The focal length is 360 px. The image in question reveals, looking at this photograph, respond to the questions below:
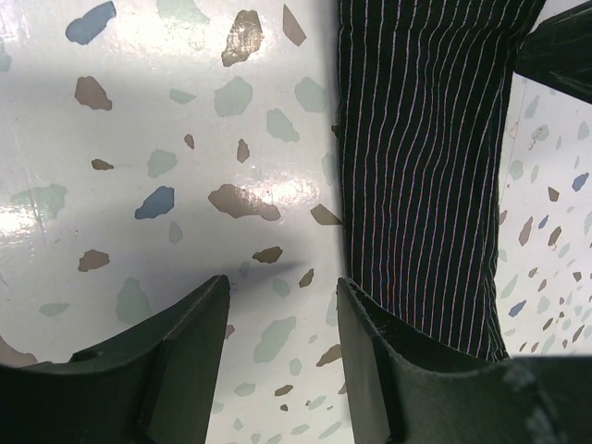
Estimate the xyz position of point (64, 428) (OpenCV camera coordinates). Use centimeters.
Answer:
(-3.3, 2.8, 4.9)

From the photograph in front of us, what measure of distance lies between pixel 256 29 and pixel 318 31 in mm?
25

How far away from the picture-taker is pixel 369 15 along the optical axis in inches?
5.48

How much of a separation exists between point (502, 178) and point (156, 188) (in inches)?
7.62

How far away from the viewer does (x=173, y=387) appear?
8.1 cm

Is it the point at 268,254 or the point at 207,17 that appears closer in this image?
the point at 207,17

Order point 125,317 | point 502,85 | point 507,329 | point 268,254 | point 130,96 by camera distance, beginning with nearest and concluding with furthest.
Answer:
point 130,96
point 125,317
point 268,254
point 502,85
point 507,329

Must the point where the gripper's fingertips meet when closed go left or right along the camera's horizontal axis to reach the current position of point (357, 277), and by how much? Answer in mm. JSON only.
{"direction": "right", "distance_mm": 36}

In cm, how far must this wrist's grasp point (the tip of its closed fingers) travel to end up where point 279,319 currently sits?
3.1

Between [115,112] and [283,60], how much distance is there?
6.2 centimetres

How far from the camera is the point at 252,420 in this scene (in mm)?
185

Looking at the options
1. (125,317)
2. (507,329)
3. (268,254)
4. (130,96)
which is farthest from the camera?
(507,329)

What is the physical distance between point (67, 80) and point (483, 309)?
0.783ft

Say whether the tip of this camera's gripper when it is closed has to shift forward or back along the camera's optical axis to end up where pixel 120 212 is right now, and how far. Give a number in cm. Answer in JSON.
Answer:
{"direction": "back", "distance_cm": 2.4}

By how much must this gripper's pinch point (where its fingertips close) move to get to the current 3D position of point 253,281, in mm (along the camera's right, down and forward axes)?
(-13, 0, 10)

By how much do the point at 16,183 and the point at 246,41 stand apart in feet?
0.285

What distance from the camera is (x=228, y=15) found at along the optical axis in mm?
120

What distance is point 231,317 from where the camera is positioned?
159 mm

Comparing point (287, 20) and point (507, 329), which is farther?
point (507, 329)

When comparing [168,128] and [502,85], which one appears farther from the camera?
[502,85]

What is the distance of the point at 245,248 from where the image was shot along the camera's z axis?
5.96 inches

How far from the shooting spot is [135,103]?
0.116 m

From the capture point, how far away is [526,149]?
0.711 feet

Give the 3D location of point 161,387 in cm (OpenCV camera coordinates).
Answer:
(-2.9, 3.3, 7.3)

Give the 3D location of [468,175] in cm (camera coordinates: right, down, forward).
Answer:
(8.8, -2.6, 19.0)

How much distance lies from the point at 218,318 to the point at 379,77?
0.115 m

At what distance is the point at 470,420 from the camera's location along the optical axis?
0.042m
